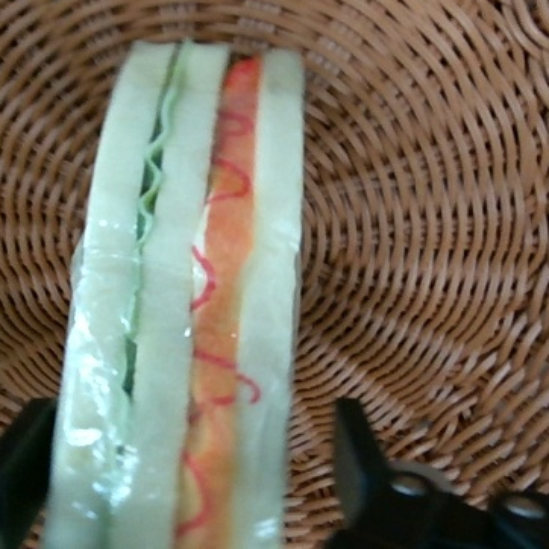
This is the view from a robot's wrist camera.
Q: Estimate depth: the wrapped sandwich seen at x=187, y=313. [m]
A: 0.129
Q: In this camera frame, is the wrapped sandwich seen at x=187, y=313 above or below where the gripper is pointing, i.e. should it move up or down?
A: up
